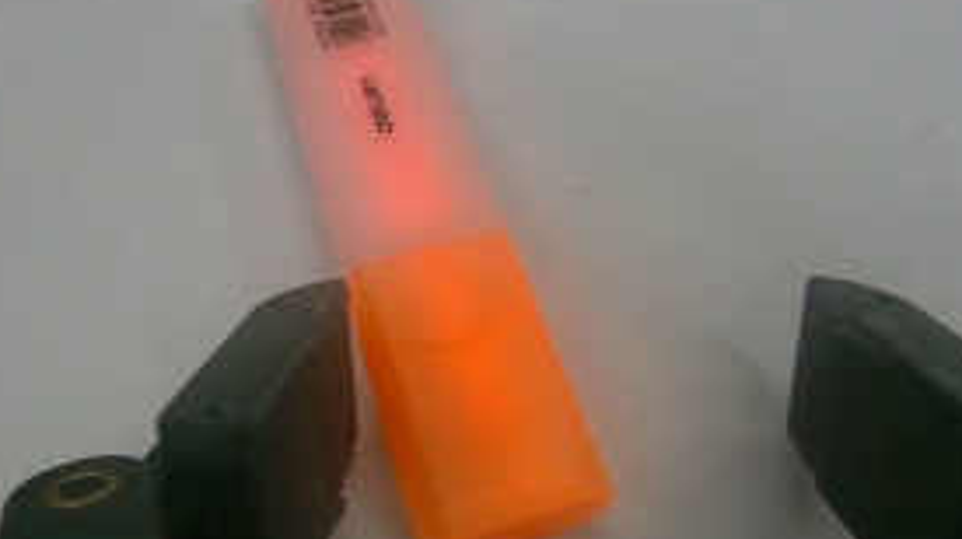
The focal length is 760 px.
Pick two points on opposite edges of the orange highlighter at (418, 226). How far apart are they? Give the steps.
Physical span ≈ 2.3 cm
Edges: (338, 253), (494, 201)
Apparent span = √((494 − 338)² + (253 − 201)²) = 164 px
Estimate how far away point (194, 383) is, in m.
0.070
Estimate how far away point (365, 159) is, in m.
0.110
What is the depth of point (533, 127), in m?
0.132
